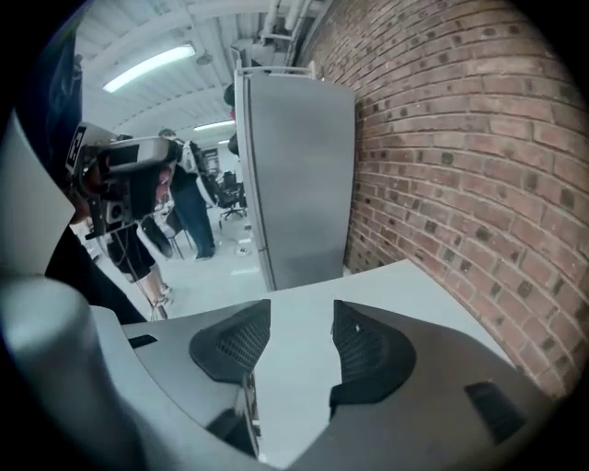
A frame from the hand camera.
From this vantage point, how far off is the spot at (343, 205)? Somewhere near 72.4 cm.
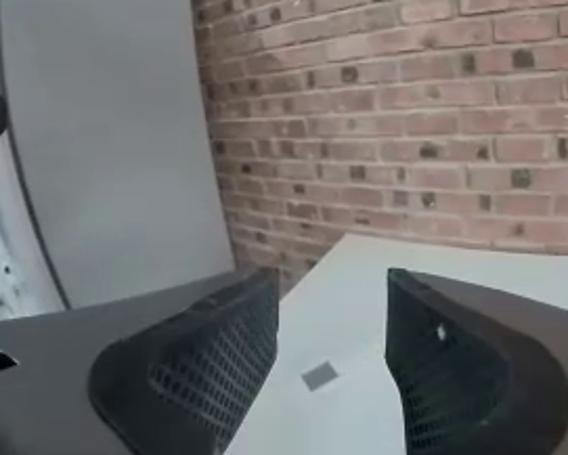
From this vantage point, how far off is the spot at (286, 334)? Somewhere near 55.2 cm.
